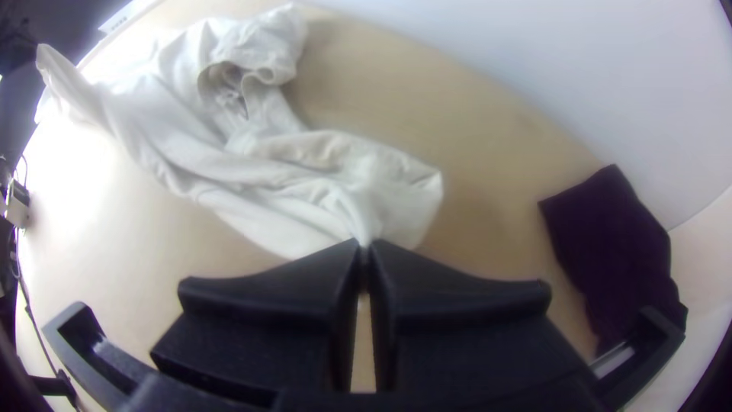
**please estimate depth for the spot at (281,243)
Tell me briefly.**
Along the camera's viewing axis, the spot at (281,243) is 17.3 cm out.

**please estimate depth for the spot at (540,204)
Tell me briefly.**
Along the camera's viewing axis, the spot at (540,204) is 23.3 cm out.

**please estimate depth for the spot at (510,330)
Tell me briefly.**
Along the camera's viewing axis, the spot at (510,330) is 3.6 cm out.

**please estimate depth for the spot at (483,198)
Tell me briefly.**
Along the camera's viewing axis, the spot at (483,198) is 23.8 cm out.

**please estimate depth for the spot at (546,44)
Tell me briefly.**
Along the camera's viewing axis, the spot at (546,44) is 31.0 cm out.

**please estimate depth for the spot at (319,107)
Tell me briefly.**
Along the camera's viewing axis, the spot at (319,107) is 27.2 cm out.

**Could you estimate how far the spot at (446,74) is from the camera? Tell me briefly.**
The spot at (446,74) sits 32.2 cm from the camera.

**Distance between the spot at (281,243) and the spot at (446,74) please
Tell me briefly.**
The distance of the spot at (281,243) from the spot at (446,74) is about 28.8 cm.

